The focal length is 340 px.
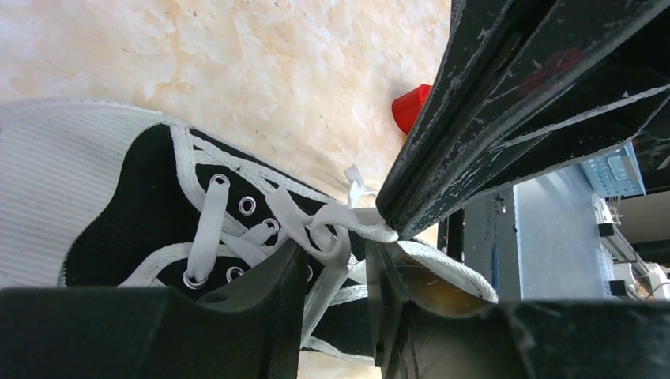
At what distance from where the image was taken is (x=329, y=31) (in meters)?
0.30

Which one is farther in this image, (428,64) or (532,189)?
(532,189)

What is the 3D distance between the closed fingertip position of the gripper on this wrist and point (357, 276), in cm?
2.4

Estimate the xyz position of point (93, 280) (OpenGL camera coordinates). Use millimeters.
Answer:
(-81, -30, -110)

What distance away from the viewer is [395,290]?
0.269 feet

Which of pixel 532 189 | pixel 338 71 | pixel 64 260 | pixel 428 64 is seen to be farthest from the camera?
pixel 532 189

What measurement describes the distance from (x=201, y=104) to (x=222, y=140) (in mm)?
23

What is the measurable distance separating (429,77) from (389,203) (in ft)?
1.11

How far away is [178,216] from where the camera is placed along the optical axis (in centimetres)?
13.2

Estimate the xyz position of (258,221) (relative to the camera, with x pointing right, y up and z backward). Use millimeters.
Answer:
(-37, -14, -154)

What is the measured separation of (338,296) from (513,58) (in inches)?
4.46

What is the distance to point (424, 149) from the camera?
9.4 centimetres

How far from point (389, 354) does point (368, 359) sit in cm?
8.5

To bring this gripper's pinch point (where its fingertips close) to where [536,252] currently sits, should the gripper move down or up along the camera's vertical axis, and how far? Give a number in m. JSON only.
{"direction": "down", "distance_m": 0.068}

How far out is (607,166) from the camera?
28.49 inches

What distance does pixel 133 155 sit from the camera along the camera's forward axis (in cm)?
13.0

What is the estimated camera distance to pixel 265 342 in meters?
0.07

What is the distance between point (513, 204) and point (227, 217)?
1.355 feet

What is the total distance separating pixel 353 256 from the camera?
6.37 inches

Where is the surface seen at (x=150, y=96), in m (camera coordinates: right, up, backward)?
(-0.100, 0.049, -0.179)

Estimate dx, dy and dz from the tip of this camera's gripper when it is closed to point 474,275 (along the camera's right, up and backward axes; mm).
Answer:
(73, -28, -37)

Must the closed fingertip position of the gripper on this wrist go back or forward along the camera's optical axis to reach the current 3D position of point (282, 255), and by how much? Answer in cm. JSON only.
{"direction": "back", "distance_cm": 4.5}

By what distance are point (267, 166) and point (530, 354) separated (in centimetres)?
14.8

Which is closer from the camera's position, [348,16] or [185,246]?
[185,246]

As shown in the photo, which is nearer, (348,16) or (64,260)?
(64,260)

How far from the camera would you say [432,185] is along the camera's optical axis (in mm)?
93

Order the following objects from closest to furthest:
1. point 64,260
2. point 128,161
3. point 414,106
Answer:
point 64,260 → point 128,161 → point 414,106
